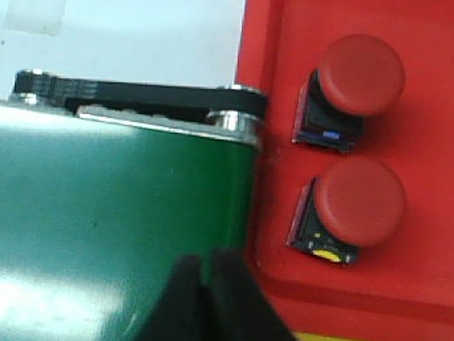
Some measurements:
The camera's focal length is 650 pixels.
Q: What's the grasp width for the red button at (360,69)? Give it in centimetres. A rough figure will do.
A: 4cm.
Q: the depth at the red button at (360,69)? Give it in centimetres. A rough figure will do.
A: 29cm.
